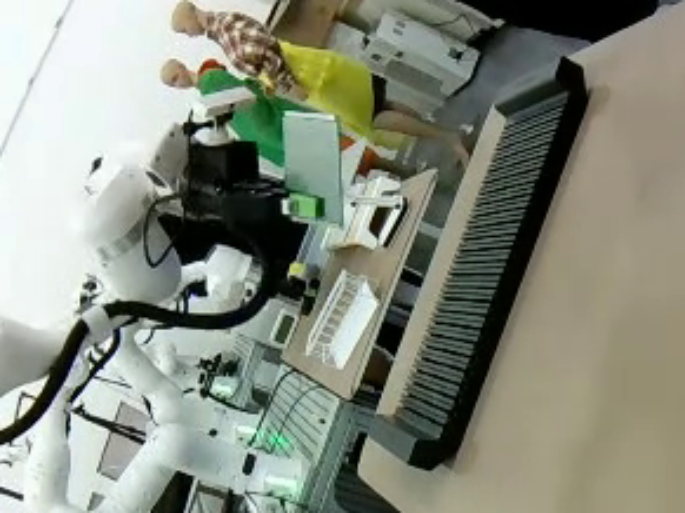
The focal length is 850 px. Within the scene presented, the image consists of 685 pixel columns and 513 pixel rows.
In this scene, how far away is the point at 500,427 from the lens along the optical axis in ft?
2.61

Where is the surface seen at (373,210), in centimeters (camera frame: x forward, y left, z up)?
(240.8, -8.5, 13.1)

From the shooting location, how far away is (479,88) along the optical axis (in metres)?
4.82

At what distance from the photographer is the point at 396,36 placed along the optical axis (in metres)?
4.92

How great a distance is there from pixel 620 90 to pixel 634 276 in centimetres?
26.0

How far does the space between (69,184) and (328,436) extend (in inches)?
133.01

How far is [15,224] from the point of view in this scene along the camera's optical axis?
15.857 feet

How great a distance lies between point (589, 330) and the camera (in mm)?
706

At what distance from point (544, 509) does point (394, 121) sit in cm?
384.2

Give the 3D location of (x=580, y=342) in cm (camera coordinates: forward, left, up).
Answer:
(71.4, -20.6, -7.3)

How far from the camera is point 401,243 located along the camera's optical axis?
2.08 m

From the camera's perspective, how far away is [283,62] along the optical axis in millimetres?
4070

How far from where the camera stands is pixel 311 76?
4.13 meters

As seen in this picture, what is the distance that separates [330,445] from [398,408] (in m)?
1.10

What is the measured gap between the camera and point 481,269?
954 mm

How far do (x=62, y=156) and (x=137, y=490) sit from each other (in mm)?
3502

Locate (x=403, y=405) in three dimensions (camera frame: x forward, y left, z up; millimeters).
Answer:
(1012, -73, -180)
